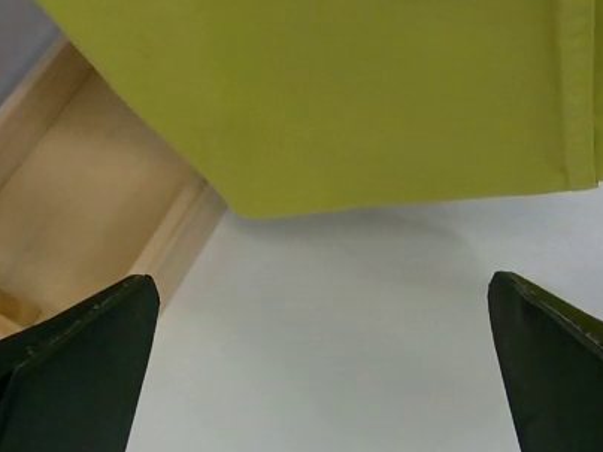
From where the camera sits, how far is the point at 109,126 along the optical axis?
1.877 feet

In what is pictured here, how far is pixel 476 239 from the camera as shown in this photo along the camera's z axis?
454mm

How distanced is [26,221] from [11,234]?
1.8 cm

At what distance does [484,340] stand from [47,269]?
372mm

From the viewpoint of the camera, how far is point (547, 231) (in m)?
0.445

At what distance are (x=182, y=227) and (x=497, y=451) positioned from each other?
0.919ft

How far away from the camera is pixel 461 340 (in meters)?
0.424

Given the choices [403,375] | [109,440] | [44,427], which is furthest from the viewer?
[403,375]

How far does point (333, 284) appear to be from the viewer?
0.463 m

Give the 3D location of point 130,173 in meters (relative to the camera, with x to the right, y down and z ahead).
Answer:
(-0.158, -0.049, 0.543)

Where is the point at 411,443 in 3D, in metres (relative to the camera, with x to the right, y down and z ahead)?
(0.076, 0.150, 0.403)

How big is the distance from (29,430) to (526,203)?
432 mm

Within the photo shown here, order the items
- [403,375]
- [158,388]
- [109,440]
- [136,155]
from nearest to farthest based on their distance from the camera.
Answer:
[109,440] → [403,375] → [158,388] → [136,155]

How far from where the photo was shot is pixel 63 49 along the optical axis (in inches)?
22.53

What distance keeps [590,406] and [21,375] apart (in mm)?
88

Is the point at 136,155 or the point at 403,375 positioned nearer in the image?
the point at 403,375

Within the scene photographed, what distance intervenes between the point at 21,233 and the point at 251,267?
0.225 m

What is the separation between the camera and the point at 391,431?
409 mm

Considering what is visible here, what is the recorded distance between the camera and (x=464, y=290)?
0.439m

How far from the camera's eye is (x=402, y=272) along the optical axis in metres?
0.455

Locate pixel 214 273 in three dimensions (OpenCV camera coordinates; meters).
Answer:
(-0.072, 0.039, 0.488)

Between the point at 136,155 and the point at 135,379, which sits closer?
the point at 135,379

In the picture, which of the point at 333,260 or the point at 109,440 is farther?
the point at 333,260
